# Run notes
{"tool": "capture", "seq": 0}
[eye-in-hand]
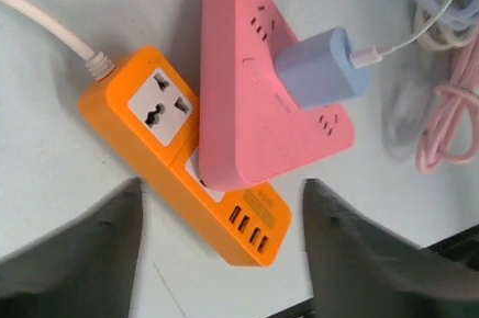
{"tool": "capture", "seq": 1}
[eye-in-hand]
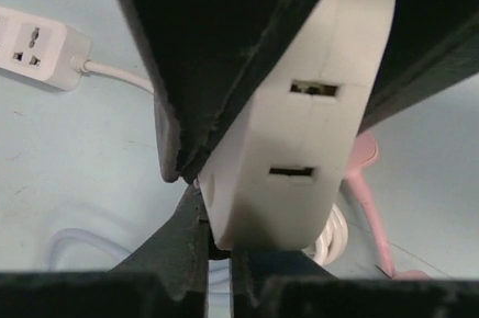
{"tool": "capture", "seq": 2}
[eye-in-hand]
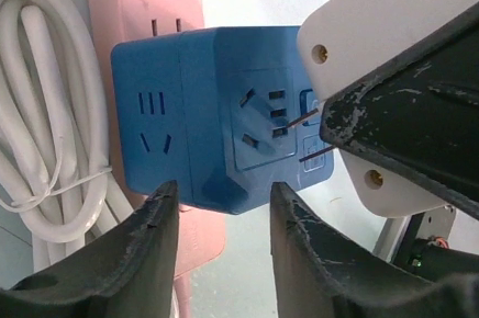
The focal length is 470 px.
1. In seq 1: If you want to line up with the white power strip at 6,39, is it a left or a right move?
Left.
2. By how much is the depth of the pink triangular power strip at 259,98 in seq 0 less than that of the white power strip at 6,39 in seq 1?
10.6 cm.
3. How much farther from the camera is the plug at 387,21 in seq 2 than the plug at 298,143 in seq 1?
5.7 cm.
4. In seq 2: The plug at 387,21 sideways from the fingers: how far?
Right by 4.3 cm.
